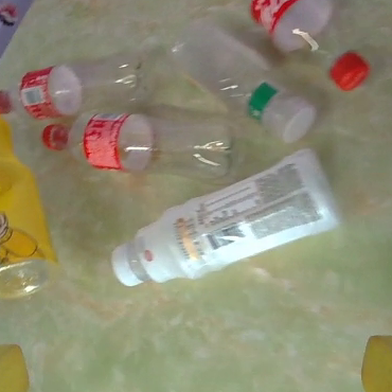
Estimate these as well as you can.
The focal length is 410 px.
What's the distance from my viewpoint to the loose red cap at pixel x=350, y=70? ~0.351 meters
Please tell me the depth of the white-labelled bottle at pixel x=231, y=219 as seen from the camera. ~0.325 meters
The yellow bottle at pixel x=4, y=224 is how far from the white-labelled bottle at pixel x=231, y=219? ~0.196 meters
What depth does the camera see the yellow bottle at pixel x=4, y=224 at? ~0.353 meters
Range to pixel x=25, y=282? ~0.351 meters
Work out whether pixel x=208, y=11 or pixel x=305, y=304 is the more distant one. pixel x=208, y=11
